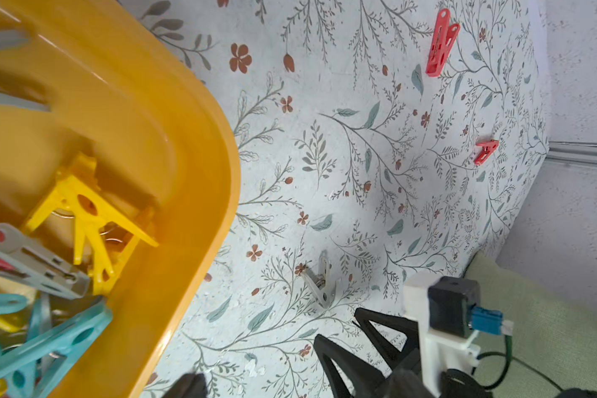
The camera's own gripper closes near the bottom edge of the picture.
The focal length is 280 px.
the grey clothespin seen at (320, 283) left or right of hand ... right
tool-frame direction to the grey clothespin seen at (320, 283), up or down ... down
